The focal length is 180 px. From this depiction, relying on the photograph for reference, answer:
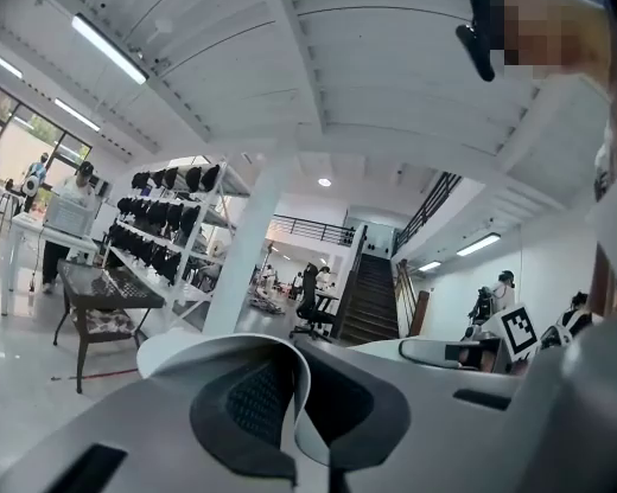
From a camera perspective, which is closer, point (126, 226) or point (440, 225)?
point (126, 226)

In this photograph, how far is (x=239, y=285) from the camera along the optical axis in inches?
66.30

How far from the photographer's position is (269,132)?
2126 mm

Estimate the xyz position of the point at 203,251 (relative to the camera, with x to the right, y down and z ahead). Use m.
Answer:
(-1.274, 0.057, 1.962)

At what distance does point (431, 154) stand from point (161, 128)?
428.9cm

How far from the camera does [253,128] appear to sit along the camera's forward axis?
224.6 centimetres

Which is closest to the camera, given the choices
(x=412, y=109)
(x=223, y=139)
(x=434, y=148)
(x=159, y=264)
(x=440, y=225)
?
(x=159, y=264)

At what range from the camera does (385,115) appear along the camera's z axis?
5.277ft

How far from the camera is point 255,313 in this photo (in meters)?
3.171

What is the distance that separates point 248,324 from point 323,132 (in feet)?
9.287

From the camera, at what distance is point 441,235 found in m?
3.133

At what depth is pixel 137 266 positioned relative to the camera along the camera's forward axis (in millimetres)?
1515

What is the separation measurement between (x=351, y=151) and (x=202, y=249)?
2.092 metres

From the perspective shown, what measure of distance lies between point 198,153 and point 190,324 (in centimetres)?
276.1

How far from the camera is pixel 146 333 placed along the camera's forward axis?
46.58 inches

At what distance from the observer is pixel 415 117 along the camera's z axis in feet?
4.903

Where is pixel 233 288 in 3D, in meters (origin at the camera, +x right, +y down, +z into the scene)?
(-0.746, 0.418, 1.650)

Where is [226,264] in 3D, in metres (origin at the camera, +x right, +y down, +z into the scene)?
(-0.813, 0.179, 1.649)

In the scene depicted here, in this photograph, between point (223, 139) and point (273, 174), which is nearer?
point (273, 174)

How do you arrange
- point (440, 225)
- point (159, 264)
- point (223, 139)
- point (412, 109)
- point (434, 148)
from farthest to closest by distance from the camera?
point (440, 225) > point (223, 139) > point (434, 148) > point (412, 109) > point (159, 264)

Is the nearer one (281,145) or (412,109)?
(412,109)

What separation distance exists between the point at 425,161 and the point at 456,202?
1.206m

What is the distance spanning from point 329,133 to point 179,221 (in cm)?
184.6
